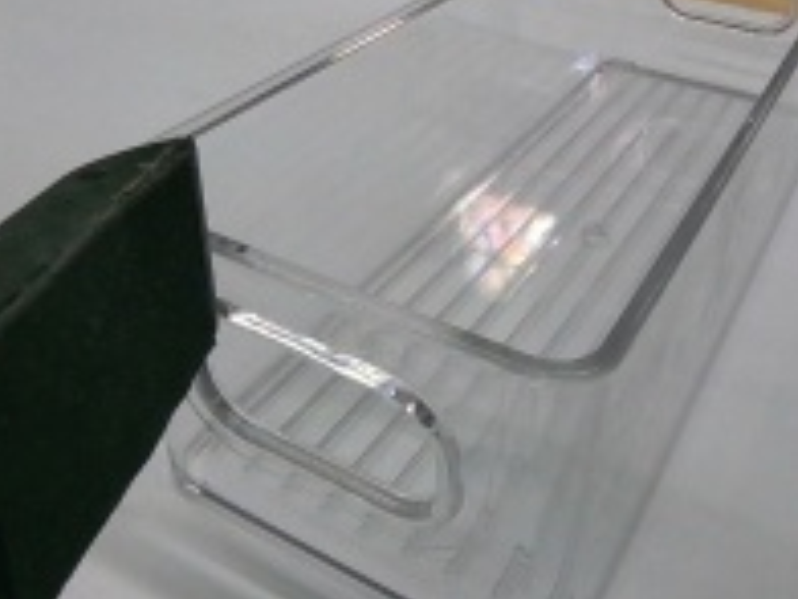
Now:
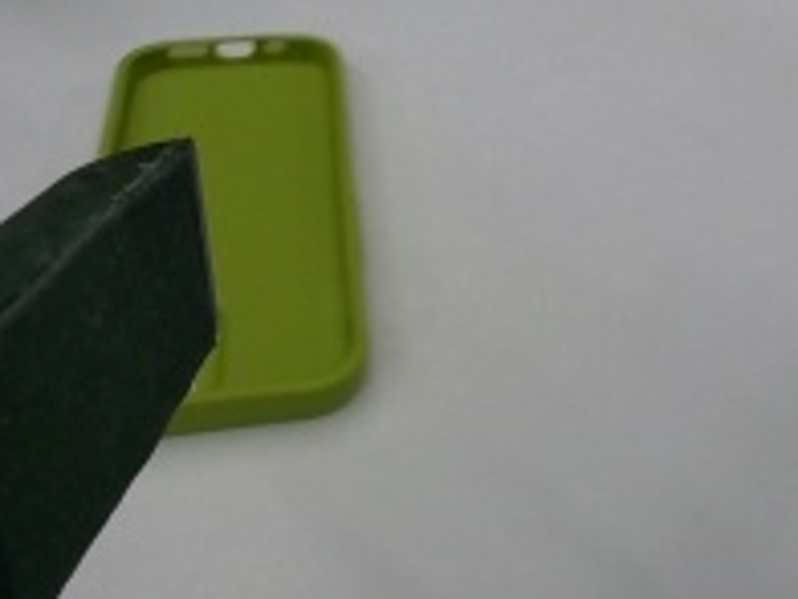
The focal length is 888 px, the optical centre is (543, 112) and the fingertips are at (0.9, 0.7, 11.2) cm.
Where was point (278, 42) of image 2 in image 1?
out of view
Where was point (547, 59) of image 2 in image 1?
[45, 59]
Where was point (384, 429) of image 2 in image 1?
out of view
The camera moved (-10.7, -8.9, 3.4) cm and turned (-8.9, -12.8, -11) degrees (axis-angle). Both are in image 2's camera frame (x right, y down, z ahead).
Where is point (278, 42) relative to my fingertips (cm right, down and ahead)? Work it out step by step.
Same point in image 1: out of view, so can't triangulate
Depth by eye: about 32.8 cm
Right of the camera = (x - centre x) * depth / focal length = (278 - 543) * 32.8 / 888 = -9.8 cm
Down from the camera = (y - centre y) * depth / focal length = (42 - 112) * 32.8 / 888 = -2.6 cm
From the fingertips = (right, down, depth) - fingertips = (-9.8, -2.6, 32.8) - (0.9, 0.7, 11.2) = (-10.7, -3.3, 21.6) cm
Between the fingers? no
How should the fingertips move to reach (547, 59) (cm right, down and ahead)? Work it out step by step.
Same point in image 1: (45, 59)
Lens distortion: small
Corrected for the turn = (45, 59) rotated by (8.9, 12.8, 11) degrees = (300, -141)
Parallax in x = 300 - 547 = -247 px
Pixels from centre = 300 - 543 = -243 px
Depth = (focal length * move right - pixels from centre * move ahead) / parallax = (888 * (-10.7) - (-243) * 3.4) / (-247) = (-9501.6 - (-826.2)) / (-247) = -8675.4 / (-247) = 35.1 cm
Right of the camera = (x - centre x) * depth / focal length = (547 - 543) * 35.1 / 888 = 0.2 cm
Down from the camera = (y - centre y) * depth / focal length = (59 - 112) * 35.1 / 888 = -2.1 cm
From the fingertips = (right, down, depth) - fingertips = (0.2, -2.1, 35.1) - (0.9, 0.7, 11.2) = (-0.7, -2.8, 23.9) cm
Between the fingers? no
